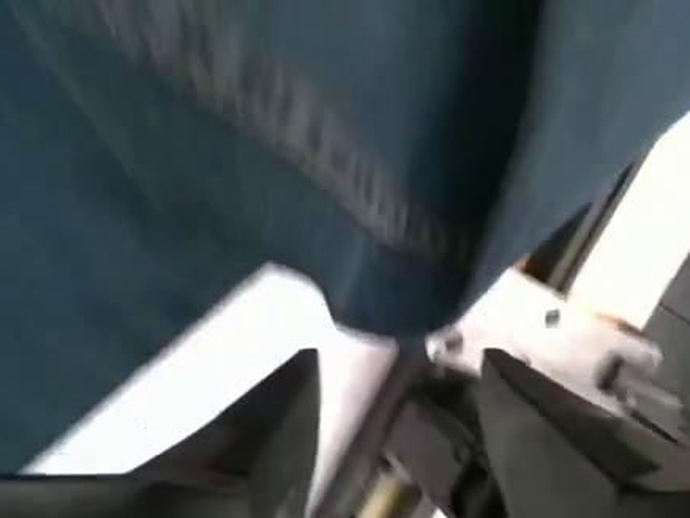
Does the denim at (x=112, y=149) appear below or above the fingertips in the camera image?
above
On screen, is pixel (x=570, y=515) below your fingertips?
yes
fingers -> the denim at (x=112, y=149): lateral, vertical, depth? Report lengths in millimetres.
left: 89, up: 39, forward: 78
